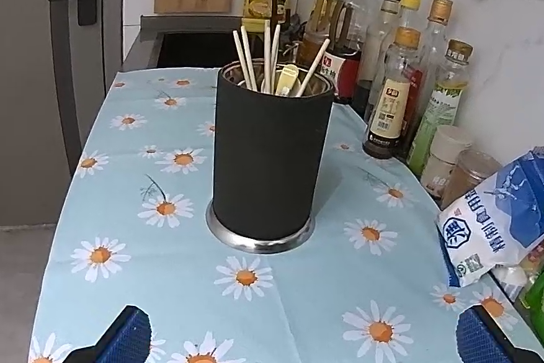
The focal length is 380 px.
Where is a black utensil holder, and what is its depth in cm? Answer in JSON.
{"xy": [271, 156], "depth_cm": 32.5}
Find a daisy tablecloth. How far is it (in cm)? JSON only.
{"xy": [280, 316], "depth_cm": 32.1}
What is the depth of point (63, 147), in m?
1.281
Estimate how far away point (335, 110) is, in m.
0.704
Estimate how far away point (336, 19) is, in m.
0.654
